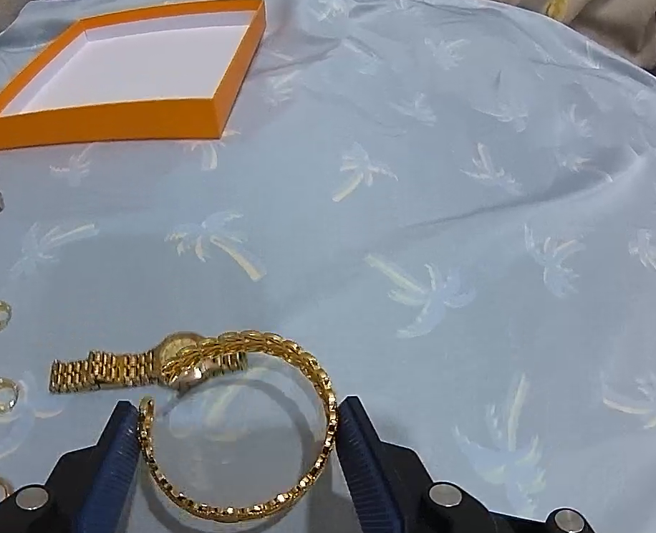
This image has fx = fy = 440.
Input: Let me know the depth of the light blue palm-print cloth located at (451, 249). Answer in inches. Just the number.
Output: 8.1
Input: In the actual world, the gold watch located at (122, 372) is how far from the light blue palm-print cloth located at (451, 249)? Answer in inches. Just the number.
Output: 6.1
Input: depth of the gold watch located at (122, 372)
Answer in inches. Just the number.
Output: 5.7
